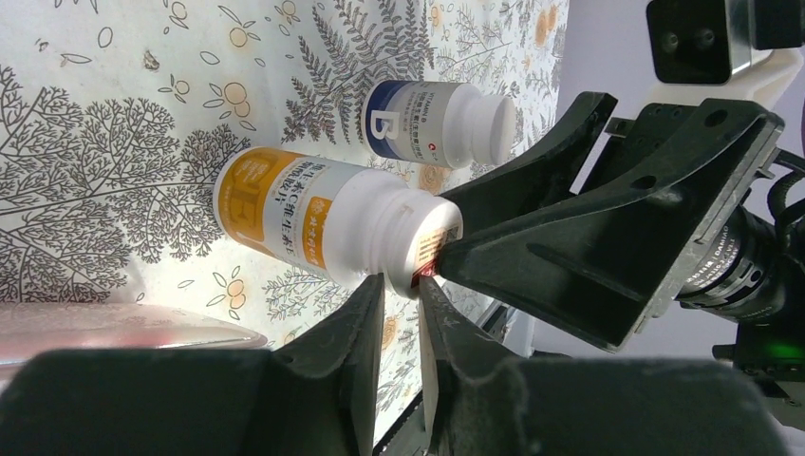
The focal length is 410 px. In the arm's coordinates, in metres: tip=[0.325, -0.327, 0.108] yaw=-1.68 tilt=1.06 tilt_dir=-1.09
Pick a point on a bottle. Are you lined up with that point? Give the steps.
Bottle: pixel (323, 213)
Where the gripper would land if it went straight down: (398, 283)
Offset right in the picture ~ -0.008 m
Offset up in the picture ~ 0.023 m
Picture right, in the arm's axes = (cos(yaw), sin(yaw)) = (cos(-1.68), sin(-1.68)) = (-0.109, -0.994)
Picture up, in the arm's axes = (-sin(yaw), cos(yaw)) = (0.994, -0.109)
Move = offset right * picture right + offset up * picture up = -0.008 * (-0.109, -0.994) + 0.023 * (0.994, -0.109) = (0.024, 0.005) m
Goal = tip + move = (0.325, -0.327) + (0.024, 0.005) = (0.349, -0.322) m
Distance to move = sqrt(0.024**2 + 0.005**2) = 0.025 m
Lined up (within 0.02 m)? 0.025 >= 0.02, so no
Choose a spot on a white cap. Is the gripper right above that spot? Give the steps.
White cap: pixel (493, 106)
Where the gripper would land if it went straight down: (398, 283)
Offset right in the picture ~ 0.110 m
Offset up in the picture ~ 0.055 m
Picture right, in the arm's axes = (cos(yaw), sin(yaw)) = (cos(-1.68), sin(-1.68)) = (-0.109, -0.994)
Picture up, in the arm's axes = (-sin(yaw), cos(yaw)) = (0.994, -0.109)
Move = offset right * picture right + offset up * picture up = 0.110 * (-0.109, -0.994) + 0.055 * (0.994, -0.109) = (0.043, -0.115) m
Goal = tip + move = (0.325, -0.327) + (0.043, -0.115) = (0.368, -0.442) m
Distance to move = sqrt(0.043**2 + (-0.115)**2) = 0.123 m
Lined up (within 0.02 m)? 0.123 >= 0.02, so no
